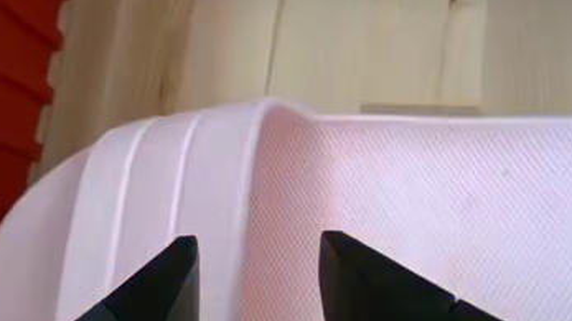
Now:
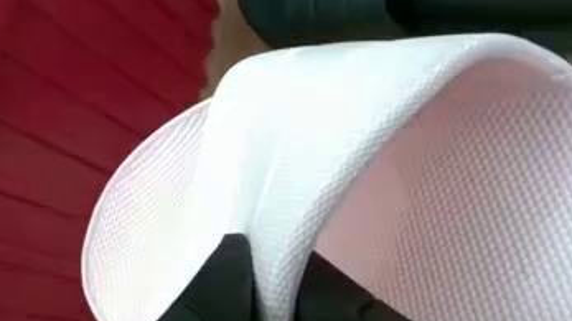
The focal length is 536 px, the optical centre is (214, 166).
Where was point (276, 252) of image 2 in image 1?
moved
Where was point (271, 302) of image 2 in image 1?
moved
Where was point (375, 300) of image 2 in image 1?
on the gripper
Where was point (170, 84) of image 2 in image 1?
out of view
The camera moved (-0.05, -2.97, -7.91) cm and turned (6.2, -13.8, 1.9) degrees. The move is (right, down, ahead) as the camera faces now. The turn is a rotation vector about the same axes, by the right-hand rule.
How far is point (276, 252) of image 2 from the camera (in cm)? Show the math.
In image 1: it moved, so can't triangulate
Depth: about 8.4 cm
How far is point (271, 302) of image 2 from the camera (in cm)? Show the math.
In image 1: it moved, so can't triangulate
Depth: about 8.3 cm
